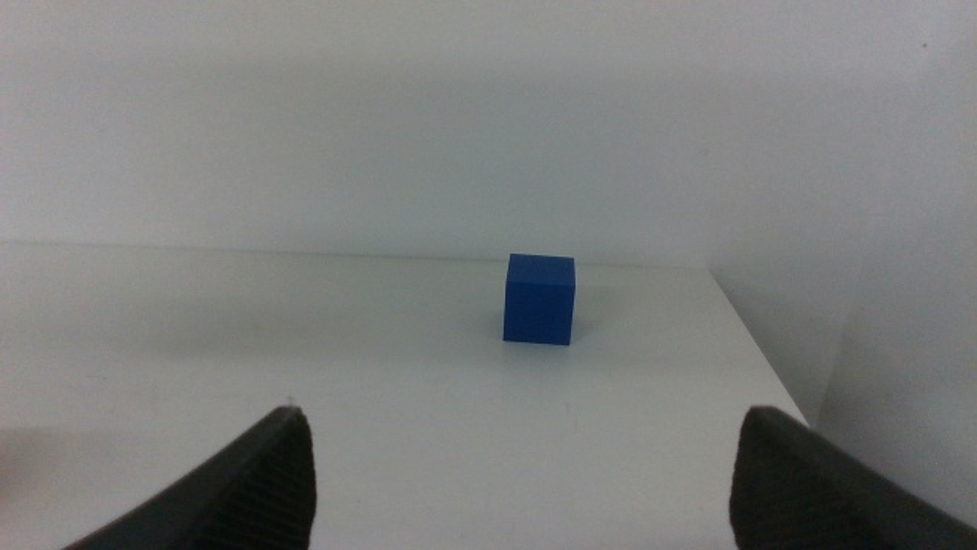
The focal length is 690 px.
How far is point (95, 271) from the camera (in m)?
0.607
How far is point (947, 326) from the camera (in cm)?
53.7
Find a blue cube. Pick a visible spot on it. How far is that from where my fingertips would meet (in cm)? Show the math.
Where the fingertips would meet: pixel (521, 464), depth ≈ 11.9 cm
Blue cube: pixel (538, 298), depth ≈ 49.8 cm
Forward = object depth - fingertip depth = 49.8 - 11.9 = 37.9 cm
Right of the fingertips ≈ 3.6 cm
Down from the fingertips ≈ -1.8 cm
Distance = sqrt(forward^2 + right^2 + down^2) = sqrt(37.9^2 + 3.6^2 + (-1.8)^2) = 38.1 cm
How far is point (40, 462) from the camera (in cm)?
38.1
